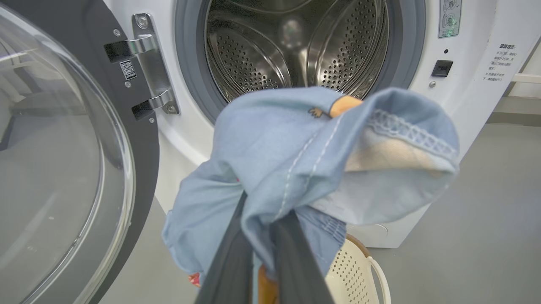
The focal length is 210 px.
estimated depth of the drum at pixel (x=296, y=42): 55.1 cm
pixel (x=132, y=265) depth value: 49.6 cm
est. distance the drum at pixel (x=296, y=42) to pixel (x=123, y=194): 52.4 cm
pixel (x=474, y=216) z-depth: 57.4 cm
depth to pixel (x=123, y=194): 20.8 cm
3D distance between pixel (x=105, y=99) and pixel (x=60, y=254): 17.2 cm
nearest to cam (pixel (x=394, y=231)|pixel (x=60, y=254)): pixel (x=60, y=254)
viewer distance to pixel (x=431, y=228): 55.0 cm
